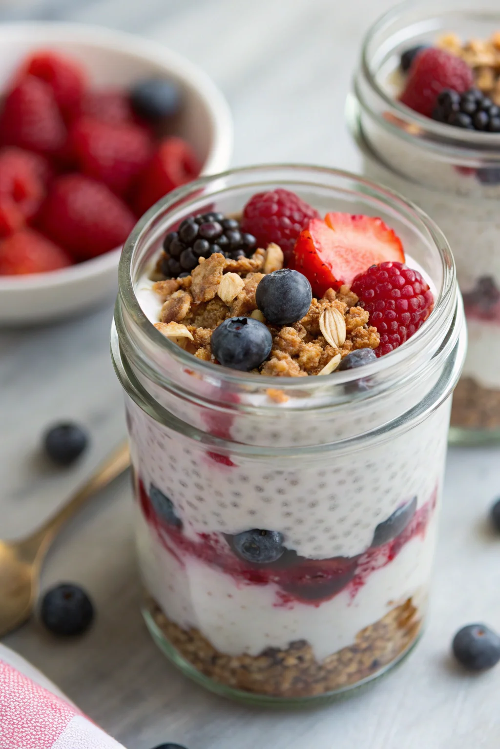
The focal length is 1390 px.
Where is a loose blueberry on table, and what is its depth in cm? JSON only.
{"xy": [67, 610], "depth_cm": 37.3}
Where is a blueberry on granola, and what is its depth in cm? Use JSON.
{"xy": [241, 343], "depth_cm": 29.7}
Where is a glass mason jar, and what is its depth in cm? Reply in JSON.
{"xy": [288, 472], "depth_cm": 30.5}
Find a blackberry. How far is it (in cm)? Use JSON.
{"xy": [203, 243], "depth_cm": 32.5}
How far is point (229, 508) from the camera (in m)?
0.312
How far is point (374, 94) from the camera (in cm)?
38.6
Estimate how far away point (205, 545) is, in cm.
32.4
